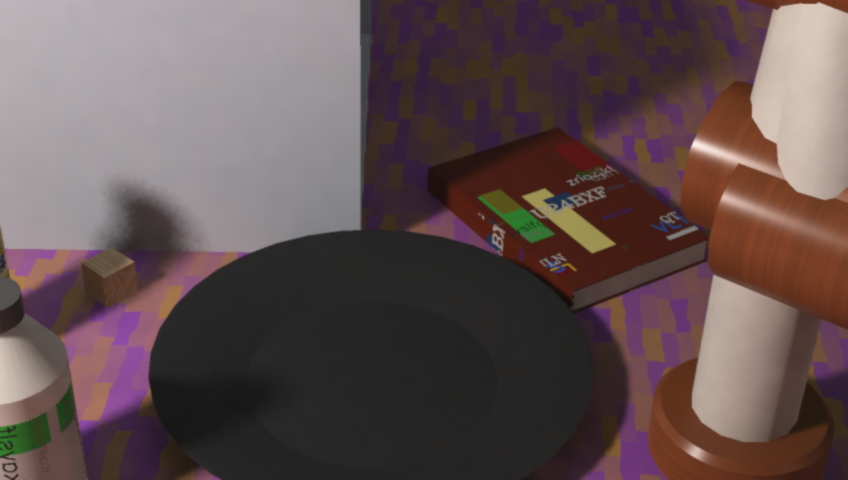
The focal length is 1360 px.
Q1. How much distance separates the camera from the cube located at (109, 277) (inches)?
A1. About 34.3 inches.

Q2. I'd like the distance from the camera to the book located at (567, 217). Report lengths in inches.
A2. About 37.2 inches.

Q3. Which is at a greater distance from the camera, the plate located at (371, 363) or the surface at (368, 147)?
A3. The surface at (368, 147).

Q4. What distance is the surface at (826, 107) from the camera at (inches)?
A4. About 24.5 inches.

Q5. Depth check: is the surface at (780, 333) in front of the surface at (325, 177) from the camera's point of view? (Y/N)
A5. Y.

